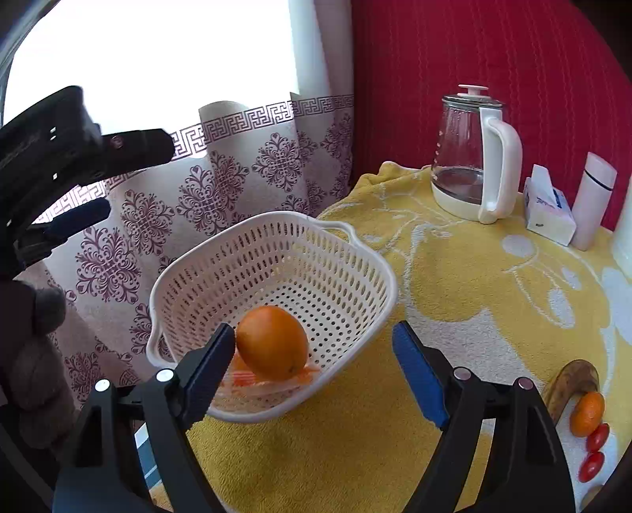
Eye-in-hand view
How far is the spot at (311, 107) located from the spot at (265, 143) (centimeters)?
20.9 cm

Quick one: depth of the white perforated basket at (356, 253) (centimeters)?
20.1 cm

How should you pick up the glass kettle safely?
Grip it firmly by its white handle and keep it upright, avoiding hard contact with the glass.

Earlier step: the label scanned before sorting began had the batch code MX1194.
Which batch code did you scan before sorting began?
It was MX1194.

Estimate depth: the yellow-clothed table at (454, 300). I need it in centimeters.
21.7 cm

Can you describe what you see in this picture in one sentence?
A white perforated basket holding an orange fruit sits on a yellow patterned cloth, with a glass kettle, a tissue packet, a white bottle and some small red and orange produce nearby, and black gripper parts in the foreground.

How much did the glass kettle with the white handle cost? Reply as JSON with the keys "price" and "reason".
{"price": null, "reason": "I can't tell the price from a photo."}

